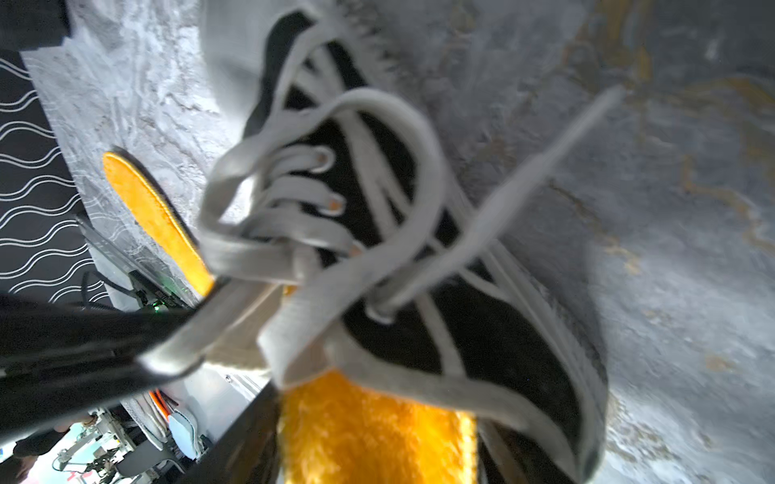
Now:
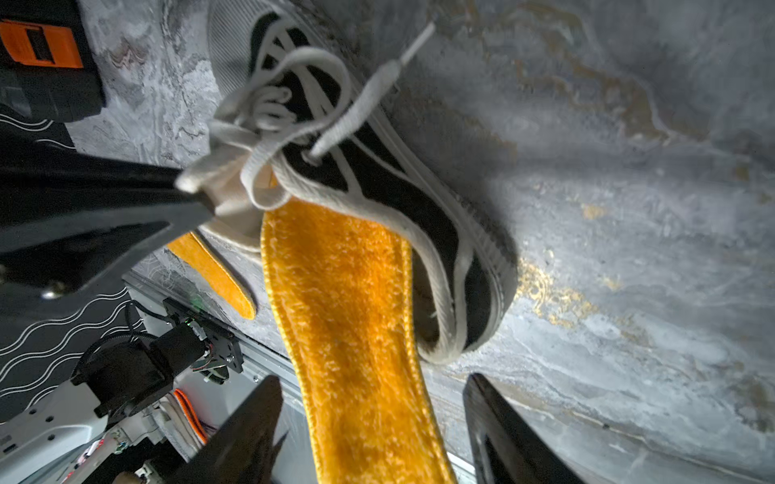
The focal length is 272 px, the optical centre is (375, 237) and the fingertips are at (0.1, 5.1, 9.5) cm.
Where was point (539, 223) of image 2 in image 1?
[635, 351]
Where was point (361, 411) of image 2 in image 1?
out of view
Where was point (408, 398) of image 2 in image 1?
out of view
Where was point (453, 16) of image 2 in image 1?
[609, 64]
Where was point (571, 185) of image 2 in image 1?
[700, 326]
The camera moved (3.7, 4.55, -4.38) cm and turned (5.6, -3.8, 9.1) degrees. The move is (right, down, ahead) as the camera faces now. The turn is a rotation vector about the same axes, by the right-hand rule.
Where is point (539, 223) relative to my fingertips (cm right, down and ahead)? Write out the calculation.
In image 1: (635, 351)
Lens distortion: small
With the camera's turn undone = (635, 351) rotated by (-5.6, 3.8, -9.1) degrees = (703, 343)
Shift in x = 703 - 539 = 164 px
Pixels from centre = 703 - 375 = 328 px
Depth = (focal length × move right - pixels from centre × move ahead) / shift = (272 × 3.7 - 328 × (-4.38)) / 164 = (1006.4 - (-1436.64)) / 164 = 2443.04 / 164 = 14.9 cm
Right of the camera = (x - centre x) × depth / focal length = (539 - 375) × 14.9 / 272 = 9.0 cm
Down from the camera = (y - centre y) × depth / focal length = (223 - 237) × 14.9 / 272 = -0.8 cm
Offset = (right, down, depth) - fingertips = (9.0, -0.8, 14.9) - (0.1, 5.1, 9.5) = (8.9, -5.9, 5.4) cm
Between the fingers? no
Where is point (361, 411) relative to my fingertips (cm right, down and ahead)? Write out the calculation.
In image 1: out of view, so can't triangulate
Depth by eye ≈ 12.1 cm
Right of the camera ≈ -0.6 cm
Down from the camera ≈ 7.3 cm
Offset = (right, down, depth) - fingertips = (-0.6, 7.3, 12.1) - (0.1, 5.1, 9.5) = (-0.7, 2.2, 2.6) cm
Between the fingers? no
